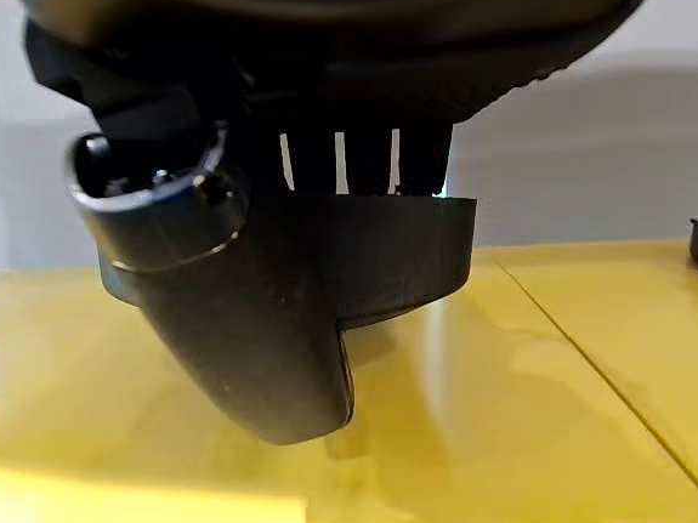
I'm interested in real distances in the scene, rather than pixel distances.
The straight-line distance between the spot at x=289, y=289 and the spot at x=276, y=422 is 1.2 inches.
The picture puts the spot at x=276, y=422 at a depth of 2.8 inches.
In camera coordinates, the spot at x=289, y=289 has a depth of 2.4 inches.
